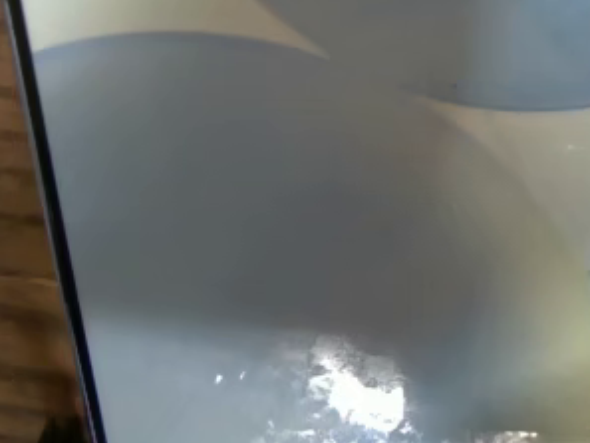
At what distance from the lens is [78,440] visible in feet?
0.328

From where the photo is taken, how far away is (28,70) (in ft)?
0.262

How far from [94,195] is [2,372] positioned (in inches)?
1.30

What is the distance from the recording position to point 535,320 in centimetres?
7.9

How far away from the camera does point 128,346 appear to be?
0.090 meters

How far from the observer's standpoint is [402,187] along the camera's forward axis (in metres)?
0.077

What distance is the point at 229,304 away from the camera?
3.37 inches

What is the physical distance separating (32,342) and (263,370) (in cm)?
3.3

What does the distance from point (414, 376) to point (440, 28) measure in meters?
0.044

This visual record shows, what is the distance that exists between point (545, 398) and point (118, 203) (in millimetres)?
61

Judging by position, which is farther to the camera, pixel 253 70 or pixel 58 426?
pixel 58 426

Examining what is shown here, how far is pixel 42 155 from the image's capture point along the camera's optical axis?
83mm

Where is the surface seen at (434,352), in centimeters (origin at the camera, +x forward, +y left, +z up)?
(8.3, -1.8, -1.7)

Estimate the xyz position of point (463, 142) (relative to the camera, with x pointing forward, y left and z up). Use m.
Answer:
(0.074, -0.020, 0.009)

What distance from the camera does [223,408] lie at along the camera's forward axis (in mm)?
91

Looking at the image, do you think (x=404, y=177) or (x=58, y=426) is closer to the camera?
(x=404, y=177)

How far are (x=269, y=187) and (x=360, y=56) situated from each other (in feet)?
0.062

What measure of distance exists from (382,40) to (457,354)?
41 mm

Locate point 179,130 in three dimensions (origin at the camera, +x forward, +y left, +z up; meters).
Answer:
(0.080, 0.013, 0.011)

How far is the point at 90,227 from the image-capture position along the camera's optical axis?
0.085 m

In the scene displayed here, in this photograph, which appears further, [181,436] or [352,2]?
[181,436]
